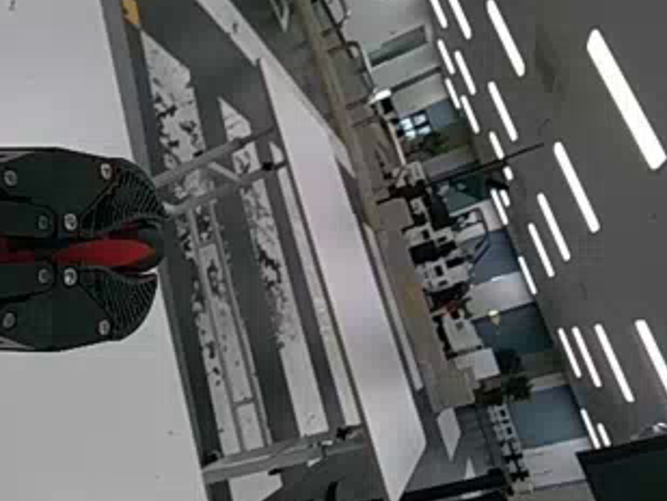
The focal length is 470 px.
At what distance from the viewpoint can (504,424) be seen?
479.42 inches

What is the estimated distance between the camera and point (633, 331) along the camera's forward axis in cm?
601.6

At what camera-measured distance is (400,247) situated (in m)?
8.065

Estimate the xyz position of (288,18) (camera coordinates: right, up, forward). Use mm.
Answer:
(-647, 3270, 6511)

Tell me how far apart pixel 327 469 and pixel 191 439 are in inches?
91.75

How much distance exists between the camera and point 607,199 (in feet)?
17.188

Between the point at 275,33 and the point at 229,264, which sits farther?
the point at 275,33

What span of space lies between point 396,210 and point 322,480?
4.987m

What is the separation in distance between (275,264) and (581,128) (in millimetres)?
4109

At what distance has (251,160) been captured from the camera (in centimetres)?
314.5

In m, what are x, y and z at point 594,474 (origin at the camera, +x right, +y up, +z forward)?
(0.722, -0.621, 1.336)

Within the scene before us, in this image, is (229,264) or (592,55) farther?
(592,55)

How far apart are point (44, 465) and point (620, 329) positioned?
750.8 centimetres

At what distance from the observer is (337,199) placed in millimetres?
1552

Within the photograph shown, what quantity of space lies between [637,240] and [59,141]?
5.505 meters

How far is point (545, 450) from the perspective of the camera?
470.43 inches

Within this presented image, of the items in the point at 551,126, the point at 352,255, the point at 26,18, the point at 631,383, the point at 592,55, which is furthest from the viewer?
the point at 631,383

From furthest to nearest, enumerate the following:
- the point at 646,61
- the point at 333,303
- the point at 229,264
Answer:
1. the point at 646,61
2. the point at 229,264
3. the point at 333,303

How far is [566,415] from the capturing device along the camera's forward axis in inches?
467.08

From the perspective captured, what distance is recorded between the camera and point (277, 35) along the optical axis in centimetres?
533.9

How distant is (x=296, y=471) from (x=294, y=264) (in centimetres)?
138.0

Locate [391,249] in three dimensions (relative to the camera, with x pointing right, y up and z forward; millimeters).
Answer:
(893, 20, 7391)

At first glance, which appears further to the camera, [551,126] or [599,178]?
[551,126]
